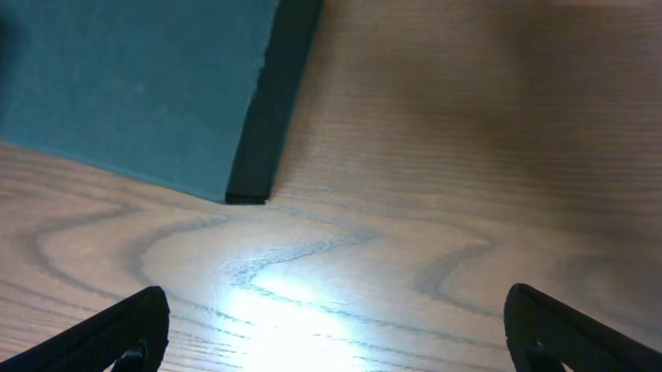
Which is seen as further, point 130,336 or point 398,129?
point 398,129

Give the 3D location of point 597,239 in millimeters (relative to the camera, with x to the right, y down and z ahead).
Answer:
(189, 38, 242)

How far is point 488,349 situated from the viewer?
246 millimetres

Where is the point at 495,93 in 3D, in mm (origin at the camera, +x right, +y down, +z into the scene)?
(122, -69, 255)

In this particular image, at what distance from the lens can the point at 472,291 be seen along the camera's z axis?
0.25 meters

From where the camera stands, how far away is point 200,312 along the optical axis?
27.0cm

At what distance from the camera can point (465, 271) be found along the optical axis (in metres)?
0.25

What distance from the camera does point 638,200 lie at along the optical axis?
241mm

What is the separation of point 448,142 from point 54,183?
324mm

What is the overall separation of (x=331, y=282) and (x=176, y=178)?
0.446ft

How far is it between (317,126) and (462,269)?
0.497 ft

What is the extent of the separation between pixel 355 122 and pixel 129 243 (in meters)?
0.21

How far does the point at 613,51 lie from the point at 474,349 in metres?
0.24

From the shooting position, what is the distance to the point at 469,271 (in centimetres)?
25.0

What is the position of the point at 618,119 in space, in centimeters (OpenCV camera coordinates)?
(20.6, -4.7, 24.5)

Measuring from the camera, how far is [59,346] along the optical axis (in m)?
0.06

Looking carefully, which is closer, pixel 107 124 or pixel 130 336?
pixel 130 336

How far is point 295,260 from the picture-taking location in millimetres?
264

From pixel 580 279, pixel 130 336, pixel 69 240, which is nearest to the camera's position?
pixel 130 336

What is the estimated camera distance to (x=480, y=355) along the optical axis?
246 millimetres

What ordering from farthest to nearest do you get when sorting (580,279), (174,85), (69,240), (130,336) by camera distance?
(69,240) → (580,279) → (174,85) → (130,336)

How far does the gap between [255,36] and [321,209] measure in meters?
0.13

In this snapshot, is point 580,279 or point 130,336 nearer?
point 130,336
